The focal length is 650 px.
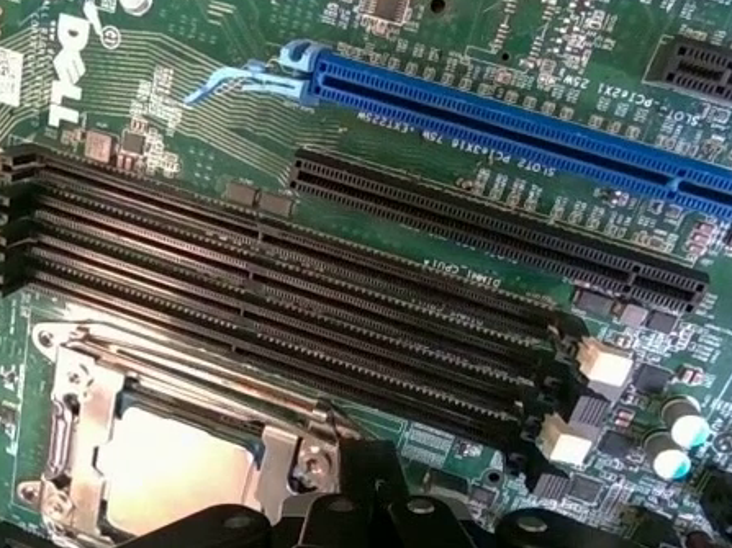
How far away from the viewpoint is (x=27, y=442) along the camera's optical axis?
7.29 inches

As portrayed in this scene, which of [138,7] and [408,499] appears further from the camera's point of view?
[138,7]

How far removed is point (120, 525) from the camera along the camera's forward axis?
0.179 m

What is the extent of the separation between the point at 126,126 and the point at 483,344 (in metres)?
0.099

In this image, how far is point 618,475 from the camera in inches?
6.37

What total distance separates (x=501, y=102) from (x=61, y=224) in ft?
0.361

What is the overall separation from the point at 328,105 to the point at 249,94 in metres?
0.018

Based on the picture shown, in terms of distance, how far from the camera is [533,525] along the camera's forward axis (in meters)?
0.108

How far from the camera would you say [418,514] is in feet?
0.367

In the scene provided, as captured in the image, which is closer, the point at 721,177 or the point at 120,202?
the point at 721,177

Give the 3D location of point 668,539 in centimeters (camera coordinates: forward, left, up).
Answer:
(16.2, -7.5, -6.6)

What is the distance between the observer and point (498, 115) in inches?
5.12

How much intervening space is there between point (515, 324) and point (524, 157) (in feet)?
0.126

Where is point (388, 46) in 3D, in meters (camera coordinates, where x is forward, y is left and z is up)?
(0.139, -0.005, 0.048)

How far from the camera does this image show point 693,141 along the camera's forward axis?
0.137 metres

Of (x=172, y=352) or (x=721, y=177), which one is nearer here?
(x=721, y=177)

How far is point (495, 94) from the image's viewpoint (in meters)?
0.140

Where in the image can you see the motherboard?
(198, 79)

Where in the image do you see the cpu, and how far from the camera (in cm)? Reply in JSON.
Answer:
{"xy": [174, 471], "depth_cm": 17.0}
